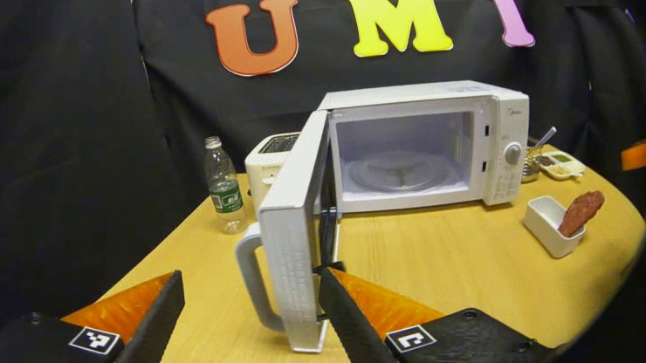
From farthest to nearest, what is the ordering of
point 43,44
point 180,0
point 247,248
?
point 180,0 > point 43,44 > point 247,248

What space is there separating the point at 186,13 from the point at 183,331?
97.1 centimetres

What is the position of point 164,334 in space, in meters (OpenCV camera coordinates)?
(-0.064, 0.082, 0.094)

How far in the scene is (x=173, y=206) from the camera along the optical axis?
87.3 cm

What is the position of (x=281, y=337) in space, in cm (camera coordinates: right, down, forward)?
(-3.7, 21.9, 29.2)

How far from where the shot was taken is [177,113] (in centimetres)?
80.2

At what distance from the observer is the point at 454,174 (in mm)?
552

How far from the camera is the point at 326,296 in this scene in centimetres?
14.4

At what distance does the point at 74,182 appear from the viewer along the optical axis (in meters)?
0.550

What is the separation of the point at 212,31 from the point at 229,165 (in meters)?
0.577

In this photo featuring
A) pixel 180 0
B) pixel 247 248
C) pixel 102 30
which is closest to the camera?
pixel 247 248

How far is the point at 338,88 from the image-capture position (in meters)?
0.807

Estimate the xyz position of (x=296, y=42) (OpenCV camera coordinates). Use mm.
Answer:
(-62, -475, 746)

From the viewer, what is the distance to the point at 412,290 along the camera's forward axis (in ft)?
1.135

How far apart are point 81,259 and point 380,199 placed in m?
0.847

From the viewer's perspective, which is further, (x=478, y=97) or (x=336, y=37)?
(x=336, y=37)

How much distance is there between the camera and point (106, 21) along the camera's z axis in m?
0.527

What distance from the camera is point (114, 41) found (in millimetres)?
574

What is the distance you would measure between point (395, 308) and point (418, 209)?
1.474ft

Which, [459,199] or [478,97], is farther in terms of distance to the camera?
[459,199]

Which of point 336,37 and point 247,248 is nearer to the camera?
point 247,248

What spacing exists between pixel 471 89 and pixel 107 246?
3.516 feet

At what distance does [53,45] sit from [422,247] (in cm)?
103.2
